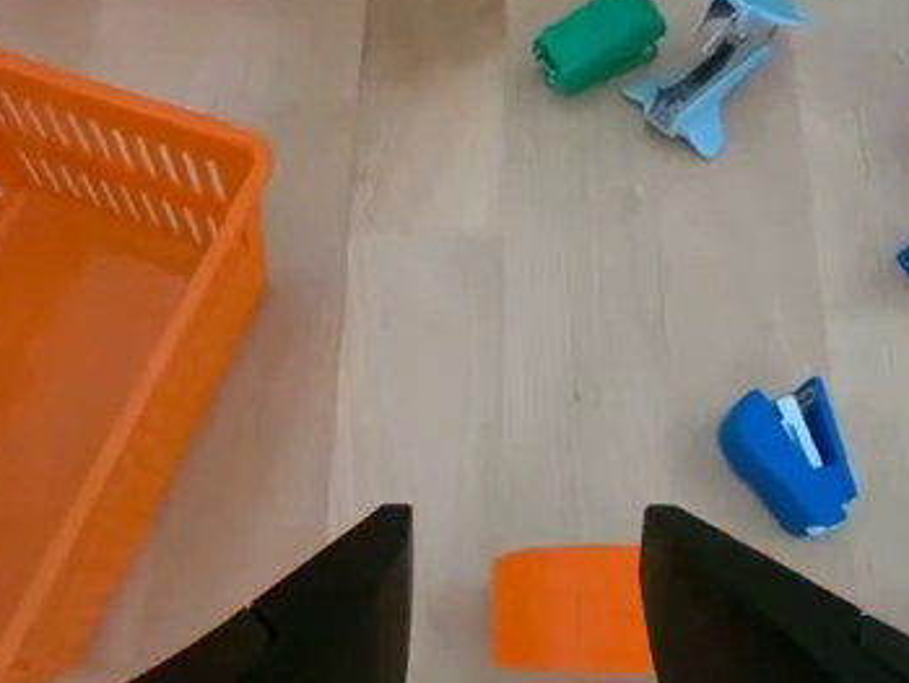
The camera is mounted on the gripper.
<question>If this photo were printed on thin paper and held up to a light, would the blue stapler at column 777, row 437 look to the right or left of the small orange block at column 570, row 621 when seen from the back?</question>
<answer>Left</answer>
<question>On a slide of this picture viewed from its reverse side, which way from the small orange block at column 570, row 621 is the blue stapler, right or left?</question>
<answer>Left</answer>
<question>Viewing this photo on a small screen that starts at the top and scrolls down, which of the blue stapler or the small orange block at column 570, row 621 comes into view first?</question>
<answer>The blue stapler</answer>
